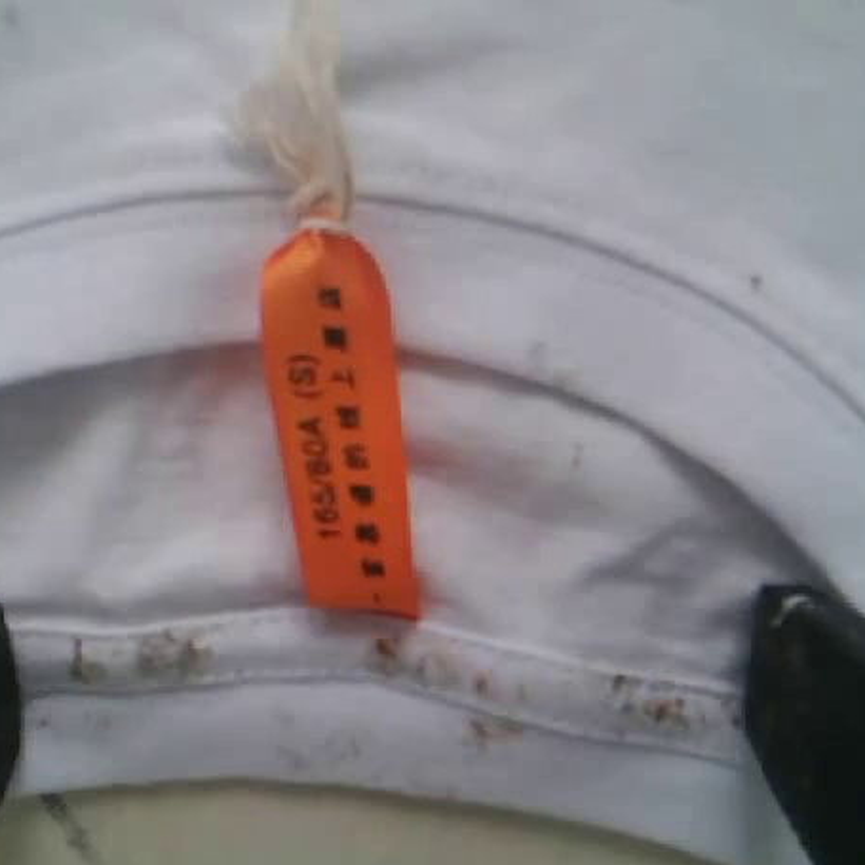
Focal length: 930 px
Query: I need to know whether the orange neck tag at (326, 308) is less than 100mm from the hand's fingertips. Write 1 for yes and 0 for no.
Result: 1
